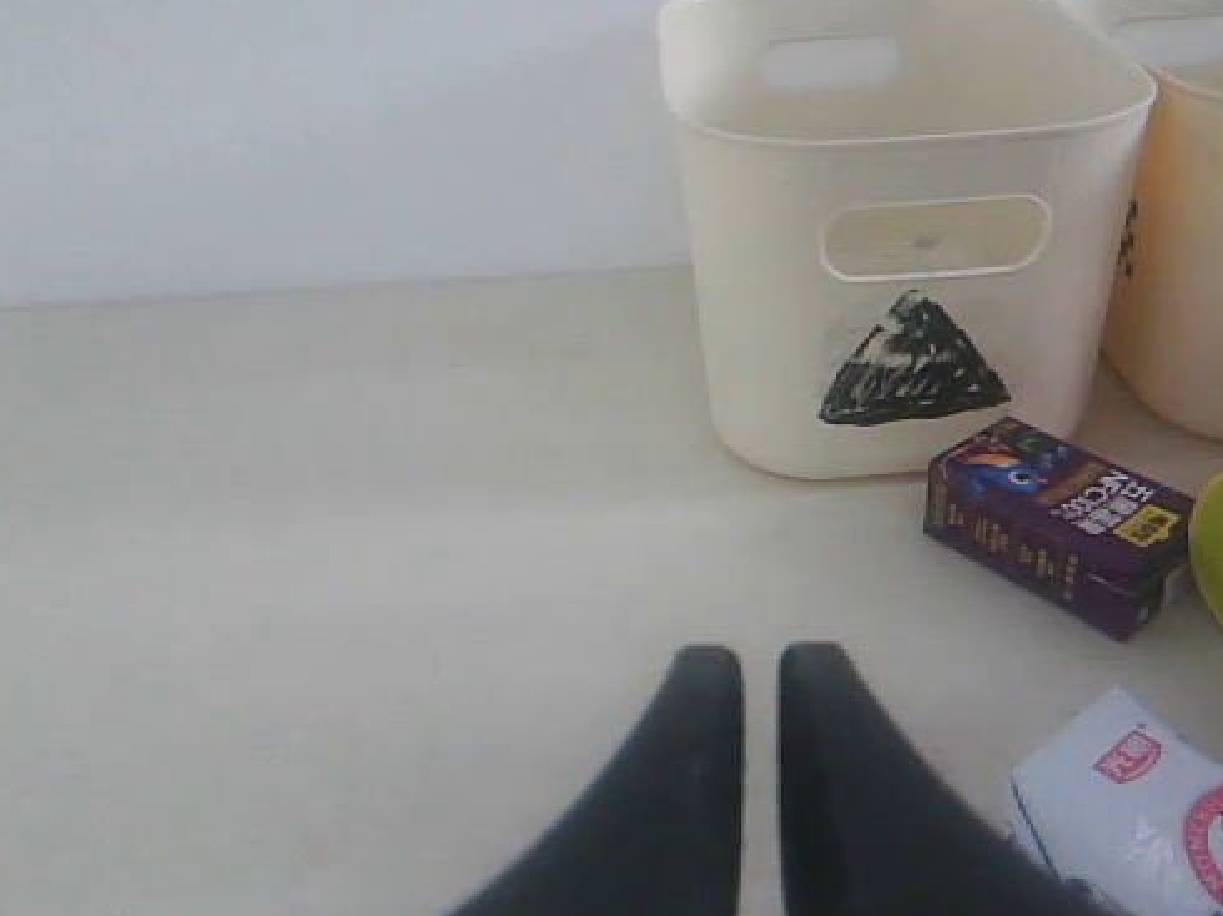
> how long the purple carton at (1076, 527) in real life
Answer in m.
0.092 metres
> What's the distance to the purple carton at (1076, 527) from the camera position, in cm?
39.9 centimetres
